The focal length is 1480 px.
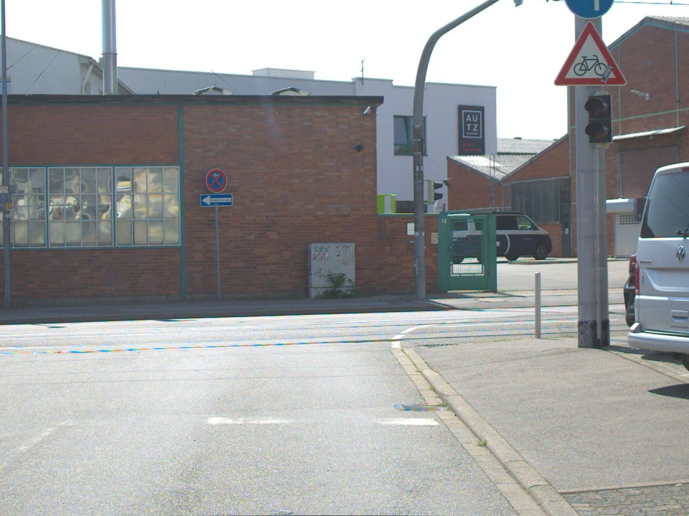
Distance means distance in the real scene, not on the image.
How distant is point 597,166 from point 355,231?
77.6 feet

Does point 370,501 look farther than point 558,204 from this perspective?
No

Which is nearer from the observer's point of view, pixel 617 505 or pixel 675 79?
pixel 617 505

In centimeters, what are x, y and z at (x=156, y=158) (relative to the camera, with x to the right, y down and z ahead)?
(-465, -243, 3632)

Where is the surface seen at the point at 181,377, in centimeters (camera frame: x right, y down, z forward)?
(-179, 130, 1618)

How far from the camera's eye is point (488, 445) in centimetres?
1085

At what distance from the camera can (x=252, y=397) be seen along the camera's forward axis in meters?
14.1

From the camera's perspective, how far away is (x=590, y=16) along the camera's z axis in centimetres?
1687

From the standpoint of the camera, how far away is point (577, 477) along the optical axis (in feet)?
29.8

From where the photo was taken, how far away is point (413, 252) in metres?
37.8

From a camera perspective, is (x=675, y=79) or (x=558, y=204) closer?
(x=675, y=79)

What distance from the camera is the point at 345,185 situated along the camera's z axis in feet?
123

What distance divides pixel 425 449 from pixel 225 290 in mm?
26342

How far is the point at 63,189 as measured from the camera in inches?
1408

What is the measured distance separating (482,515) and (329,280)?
28.9 metres

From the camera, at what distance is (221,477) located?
9.29 m

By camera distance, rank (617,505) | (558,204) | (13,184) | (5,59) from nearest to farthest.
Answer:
(617,505) → (13,184) → (5,59) → (558,204)

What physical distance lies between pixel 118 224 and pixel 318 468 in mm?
26922

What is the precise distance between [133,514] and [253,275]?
28889 millimetres

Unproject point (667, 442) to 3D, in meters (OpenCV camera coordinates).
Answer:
(2.23, 1.27, 10.23)

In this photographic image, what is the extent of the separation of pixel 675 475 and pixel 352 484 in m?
1.95

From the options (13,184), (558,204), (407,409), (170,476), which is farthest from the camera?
(558,204)

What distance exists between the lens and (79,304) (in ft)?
117
